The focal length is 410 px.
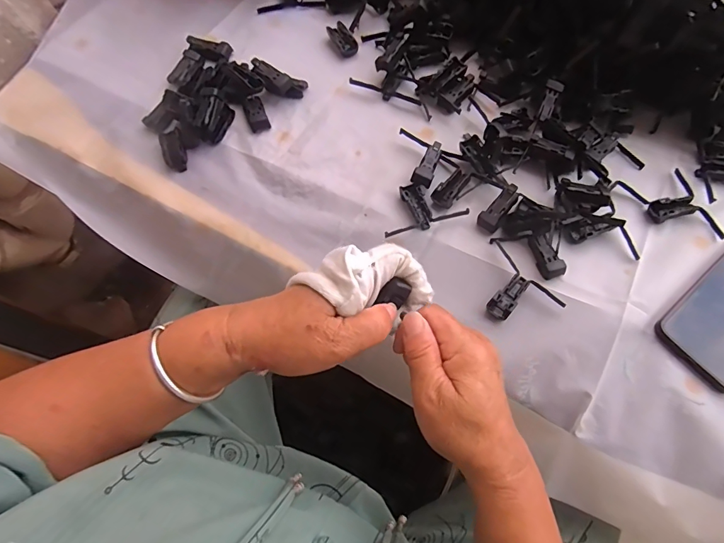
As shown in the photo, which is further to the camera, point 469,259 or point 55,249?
point 55,249

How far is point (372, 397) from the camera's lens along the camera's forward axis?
0.49 m

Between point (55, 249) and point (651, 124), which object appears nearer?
point (651, 124)

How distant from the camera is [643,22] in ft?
1.18

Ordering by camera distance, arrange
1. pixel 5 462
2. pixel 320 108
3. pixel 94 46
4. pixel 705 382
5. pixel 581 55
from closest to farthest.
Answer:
pixel 5 462, pixel 705 382, pixel 581 55, pixel 320 108, pixel 94 46

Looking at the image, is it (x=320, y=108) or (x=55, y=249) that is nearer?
(x=320, y=108)

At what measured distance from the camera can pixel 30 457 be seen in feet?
0.83

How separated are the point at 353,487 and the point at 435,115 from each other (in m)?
0.38

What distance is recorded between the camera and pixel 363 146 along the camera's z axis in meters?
0.44

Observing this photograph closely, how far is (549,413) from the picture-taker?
322 mm

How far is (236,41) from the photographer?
510mm

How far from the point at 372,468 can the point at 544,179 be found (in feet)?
1.24

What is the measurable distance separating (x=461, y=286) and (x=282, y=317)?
0.18m

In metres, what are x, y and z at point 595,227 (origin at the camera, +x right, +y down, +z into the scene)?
(0.224, -0.042, 0.370)

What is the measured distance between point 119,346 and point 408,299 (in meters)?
0.19

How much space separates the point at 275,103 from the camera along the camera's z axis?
0.47 meters

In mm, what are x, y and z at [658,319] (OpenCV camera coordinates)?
(264, 42, 336)

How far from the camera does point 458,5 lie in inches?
18.42

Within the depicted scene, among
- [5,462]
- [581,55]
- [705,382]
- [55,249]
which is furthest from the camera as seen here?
[55,249]

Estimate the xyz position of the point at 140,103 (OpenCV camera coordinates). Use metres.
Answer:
(-0.236, -0.182, 0.476)

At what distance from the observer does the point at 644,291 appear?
338 millimetres

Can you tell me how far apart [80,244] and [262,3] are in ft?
1.64

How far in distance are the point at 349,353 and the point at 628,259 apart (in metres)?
0.28
